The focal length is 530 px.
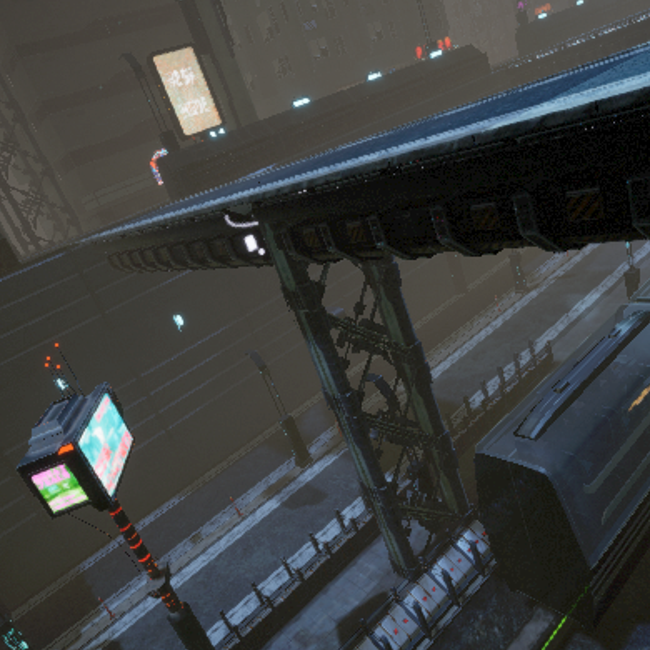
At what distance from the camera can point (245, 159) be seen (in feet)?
86.2

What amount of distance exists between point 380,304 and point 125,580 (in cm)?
1501

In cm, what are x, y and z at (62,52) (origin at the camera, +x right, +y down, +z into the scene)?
(-1489, -1533, 3031)

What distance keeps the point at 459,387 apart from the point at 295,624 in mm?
13135

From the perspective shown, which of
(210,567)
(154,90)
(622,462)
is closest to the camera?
(622,462)

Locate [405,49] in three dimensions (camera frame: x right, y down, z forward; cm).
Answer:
(682, -2350, 4701)

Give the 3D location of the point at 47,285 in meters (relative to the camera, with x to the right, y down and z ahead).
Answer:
(-11.11, -1.52, 20.99)

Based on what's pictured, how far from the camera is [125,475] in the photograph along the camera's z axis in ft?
76.4

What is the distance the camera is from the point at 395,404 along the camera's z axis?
1585 centimetres

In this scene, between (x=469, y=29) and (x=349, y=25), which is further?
(x=469, y=29)

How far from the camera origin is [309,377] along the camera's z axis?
29090 mm

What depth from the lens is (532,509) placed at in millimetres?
12219

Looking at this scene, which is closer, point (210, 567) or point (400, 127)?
point (400, 127)

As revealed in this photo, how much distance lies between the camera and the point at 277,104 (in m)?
43.8

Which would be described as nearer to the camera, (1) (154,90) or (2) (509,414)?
(2) (509,414)

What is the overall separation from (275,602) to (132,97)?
29798 mm

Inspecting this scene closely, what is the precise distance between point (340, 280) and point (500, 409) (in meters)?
11.8

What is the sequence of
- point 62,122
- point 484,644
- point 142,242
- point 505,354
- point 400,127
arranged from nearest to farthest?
point 400,127 → point 484,644 → point 142,242 → point 505,354 → point 62,122

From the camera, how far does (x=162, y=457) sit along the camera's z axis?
2426cm

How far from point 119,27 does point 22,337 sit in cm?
2293

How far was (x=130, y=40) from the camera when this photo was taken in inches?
1281

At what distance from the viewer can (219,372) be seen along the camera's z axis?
25.8m

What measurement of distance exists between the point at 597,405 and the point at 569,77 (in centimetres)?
1017
